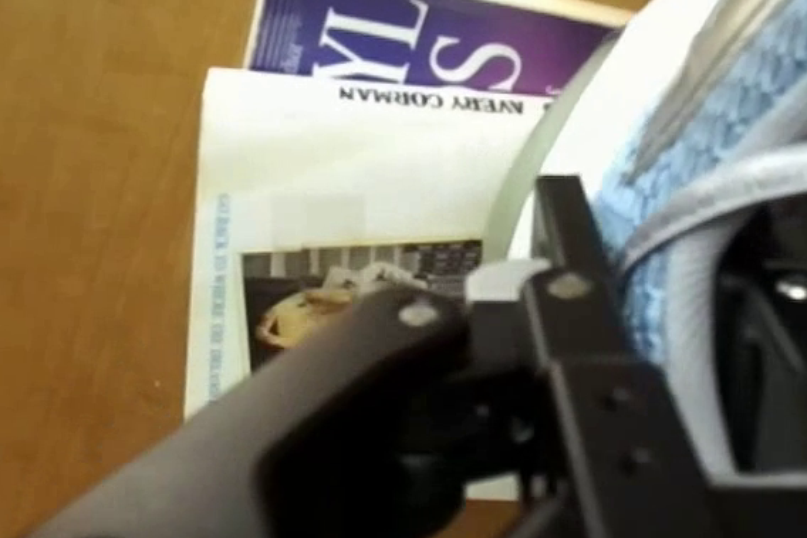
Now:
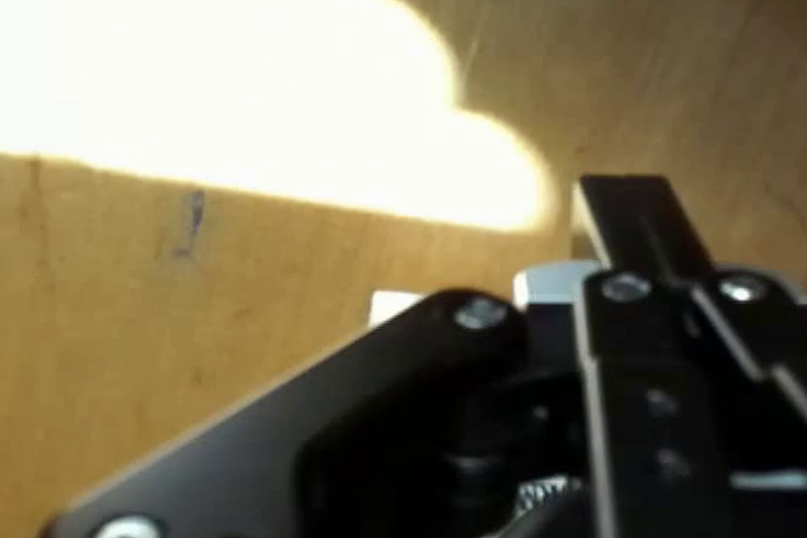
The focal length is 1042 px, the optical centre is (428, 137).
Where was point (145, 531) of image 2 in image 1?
on the gripper
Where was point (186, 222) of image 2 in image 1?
out of view
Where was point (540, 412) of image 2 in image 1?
on the gripper
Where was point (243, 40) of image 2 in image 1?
out of view
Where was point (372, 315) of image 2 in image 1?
out of view
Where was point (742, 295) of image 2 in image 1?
on the gripper
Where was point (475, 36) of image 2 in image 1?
out of view
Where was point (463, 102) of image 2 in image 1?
out of view
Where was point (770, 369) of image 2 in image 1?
on the gripper
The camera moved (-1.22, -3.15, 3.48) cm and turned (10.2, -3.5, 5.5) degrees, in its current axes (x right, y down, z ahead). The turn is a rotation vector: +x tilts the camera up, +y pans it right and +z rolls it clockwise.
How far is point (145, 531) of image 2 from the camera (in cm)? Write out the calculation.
Match in image 1: it moves with the camera, so can't triangulate
Depth by eye ≈ 8.7 cm
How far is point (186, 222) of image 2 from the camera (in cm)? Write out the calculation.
Match in image 1: out of view, so can't triangulate
Depth by eye ≈ 19.9 cm
